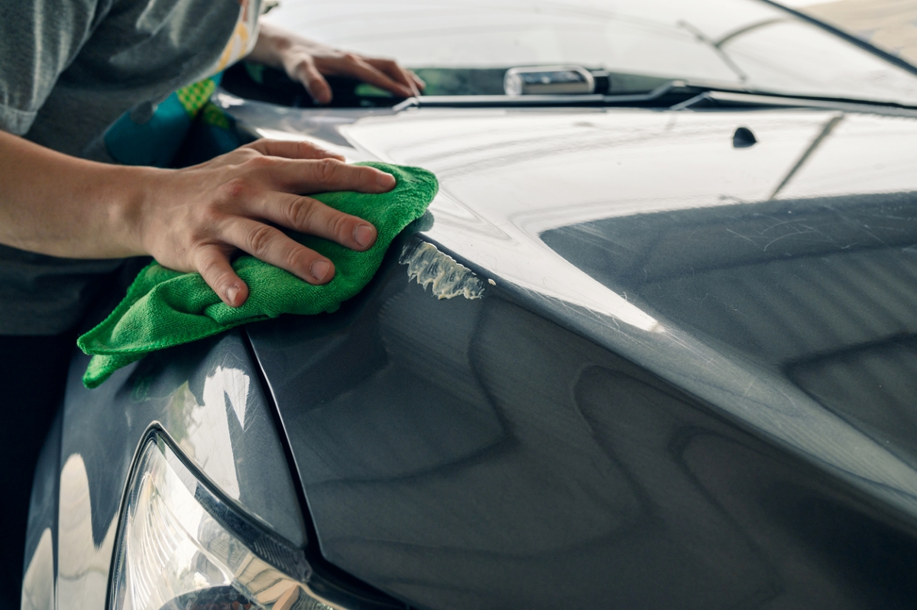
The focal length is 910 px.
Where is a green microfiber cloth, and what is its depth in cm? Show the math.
Location: (270, 286)
Opposite edges: (85, 352), (437, 187)
Apparent span = sqrt((437 - 85)^2 + (352 - 187)^2) = 389 px
Physical span: about 27.0 cm
Depth = focal length * physical span / apparent span = 910 * 27.0 / 389 = 63.2 cm
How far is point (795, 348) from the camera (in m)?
0.57
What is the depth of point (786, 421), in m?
0.52
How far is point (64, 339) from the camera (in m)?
0.87
